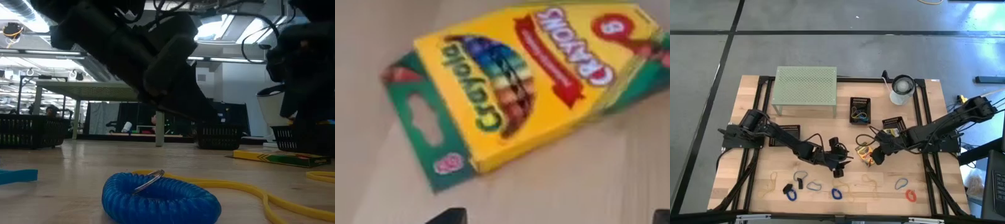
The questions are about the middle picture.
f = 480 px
Operator: Estimate the distance between the camera and the yellow-green crayon box @ <533, 63>. Answer in millimetres.
Robot: About 193 millimetres.
